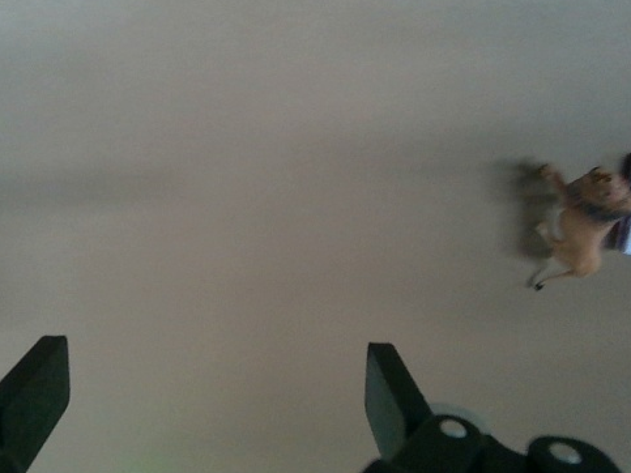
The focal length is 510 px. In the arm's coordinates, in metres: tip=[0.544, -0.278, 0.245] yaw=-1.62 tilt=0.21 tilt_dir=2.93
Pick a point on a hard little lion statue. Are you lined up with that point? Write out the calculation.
Hard little lion statue: at (598, 199)
Spot straight below the gripper: (247, 164)
Gap right in the image ≈ 0.244 m
Gap up in the image ≈ -0.011 m
Image right, in the arm's axes = (cos(yaw), sin(yaw)) = (cos(-1.62), sin(-1.62)) = (-0.049, -0.999)
Image up, in the arm's axes = (-sin(yaw), cos(yaw)) = (0.999, -0.049)
Move = gap right × image right + gap up × image up = 0.244 × (-0.049, -0.999) + (-0.011) × (0.999, -0.049) = (-0.023, -0.243) m
Goal = tip + move = (0.544, -0.278) + (-0.023, -0.243) = (0.521, -0.521) m
Distance to move = √((-0.023)² + (-0.243)²) = 0.244 m
Lined up (within 0.02 m)? 0.244 ≥ 0.02, so no
